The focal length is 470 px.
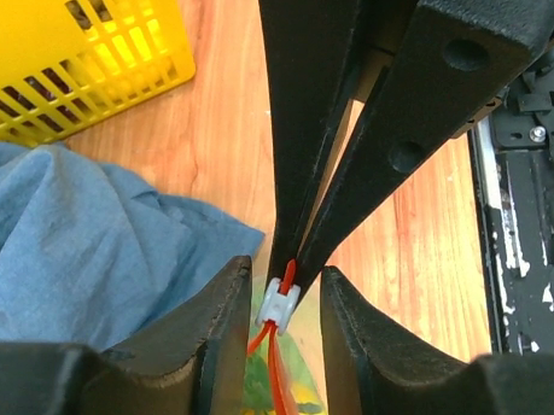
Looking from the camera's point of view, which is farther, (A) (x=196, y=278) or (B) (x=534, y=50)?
(A) (x=196, y=278)

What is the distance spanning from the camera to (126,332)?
355mm

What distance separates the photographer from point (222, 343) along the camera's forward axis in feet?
0.290

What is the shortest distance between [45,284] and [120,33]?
0.641ft

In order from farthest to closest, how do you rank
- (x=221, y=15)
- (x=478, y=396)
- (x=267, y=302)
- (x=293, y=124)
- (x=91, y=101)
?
(x=221, y=15) → (x=91, y=101) → (x=267, y=302) → (x=293, y=124) → (x=478, y=396)

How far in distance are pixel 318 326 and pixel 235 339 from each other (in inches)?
11.25

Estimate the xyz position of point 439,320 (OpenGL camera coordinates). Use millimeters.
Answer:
(132, -92, -379)

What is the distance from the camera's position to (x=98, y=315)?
33.0 centimetres

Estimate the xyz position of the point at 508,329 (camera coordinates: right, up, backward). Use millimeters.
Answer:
(186, -98, -371)

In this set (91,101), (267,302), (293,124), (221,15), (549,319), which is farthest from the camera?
(221,15)

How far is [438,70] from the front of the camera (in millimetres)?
86

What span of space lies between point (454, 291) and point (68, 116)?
37.3 cm

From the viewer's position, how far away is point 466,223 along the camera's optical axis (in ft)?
1.313

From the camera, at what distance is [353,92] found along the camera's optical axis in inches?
4.41

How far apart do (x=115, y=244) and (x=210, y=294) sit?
247 mm

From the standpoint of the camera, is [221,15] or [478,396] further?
[221,15]

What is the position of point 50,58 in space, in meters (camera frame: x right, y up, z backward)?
(-0.170, 0.111, -0.354)

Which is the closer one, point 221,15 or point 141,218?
point 141,218

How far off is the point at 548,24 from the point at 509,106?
1.281 feet

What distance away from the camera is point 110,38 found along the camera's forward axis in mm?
362

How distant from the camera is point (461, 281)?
0.386m

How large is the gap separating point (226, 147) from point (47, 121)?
0.162 metres

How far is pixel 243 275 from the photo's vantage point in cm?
12.8
